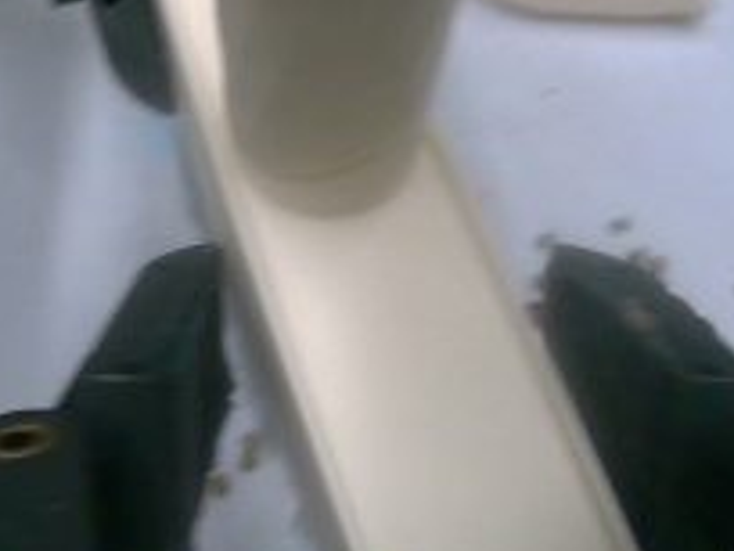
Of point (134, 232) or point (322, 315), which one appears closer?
point (322, 315)

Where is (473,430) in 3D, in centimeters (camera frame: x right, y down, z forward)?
(1.1, 1.6, 8.1)

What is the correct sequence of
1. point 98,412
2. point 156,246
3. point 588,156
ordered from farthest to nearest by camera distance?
1. point 588,156
2. point 156,246
3. point 98,412

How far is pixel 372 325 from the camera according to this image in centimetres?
8.7

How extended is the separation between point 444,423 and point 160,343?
3.0 cm

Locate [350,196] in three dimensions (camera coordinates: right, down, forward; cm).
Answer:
(-0.2, -0.9, 9.4)

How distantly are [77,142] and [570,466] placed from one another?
0.226m

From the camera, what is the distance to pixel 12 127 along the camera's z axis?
10.34 inches

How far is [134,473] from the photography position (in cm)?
7.2

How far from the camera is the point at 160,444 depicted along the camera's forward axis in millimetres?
72

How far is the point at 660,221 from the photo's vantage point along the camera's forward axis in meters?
0.272

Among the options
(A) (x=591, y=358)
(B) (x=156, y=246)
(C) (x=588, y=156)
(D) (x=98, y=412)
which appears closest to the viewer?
(D) (x=98, y=412)

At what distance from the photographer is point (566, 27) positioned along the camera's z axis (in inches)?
13.20

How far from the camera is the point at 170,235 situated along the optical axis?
9.54 inches

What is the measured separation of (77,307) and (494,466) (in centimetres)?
17.3

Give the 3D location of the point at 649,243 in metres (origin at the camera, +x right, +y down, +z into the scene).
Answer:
(0.094, -0.011, 0.266)

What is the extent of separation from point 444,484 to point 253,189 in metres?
0.041

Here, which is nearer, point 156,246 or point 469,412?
point 469,412

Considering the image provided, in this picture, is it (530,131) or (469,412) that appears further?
(530,131)

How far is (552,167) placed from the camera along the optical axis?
282 millimetres

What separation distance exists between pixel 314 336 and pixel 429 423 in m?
0.015

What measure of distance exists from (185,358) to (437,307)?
2.9 centimetres

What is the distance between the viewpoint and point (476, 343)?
3.40 inches
